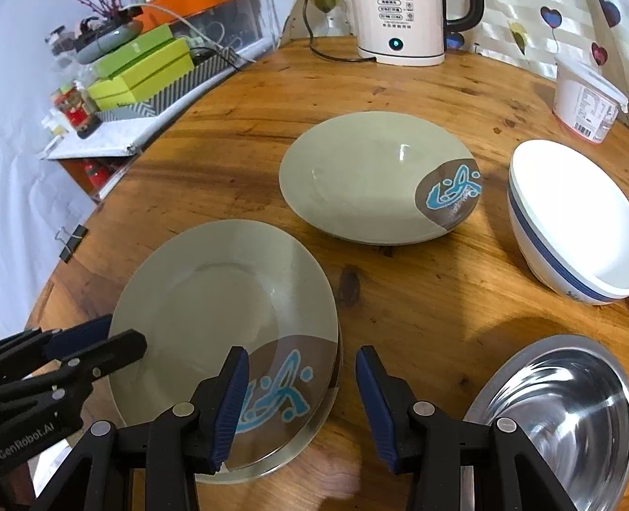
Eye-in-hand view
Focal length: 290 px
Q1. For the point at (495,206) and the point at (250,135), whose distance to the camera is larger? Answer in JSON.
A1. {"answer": "point at (250,135)"}

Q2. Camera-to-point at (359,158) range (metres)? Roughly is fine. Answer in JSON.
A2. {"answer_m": 0.22}

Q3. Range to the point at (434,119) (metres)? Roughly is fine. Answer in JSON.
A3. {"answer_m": 0.25}

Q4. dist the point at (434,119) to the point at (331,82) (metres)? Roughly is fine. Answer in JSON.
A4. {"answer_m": 0.15}

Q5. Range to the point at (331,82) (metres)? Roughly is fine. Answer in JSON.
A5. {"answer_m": 0.33}

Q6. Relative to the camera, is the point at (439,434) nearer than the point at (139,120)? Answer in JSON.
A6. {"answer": true}

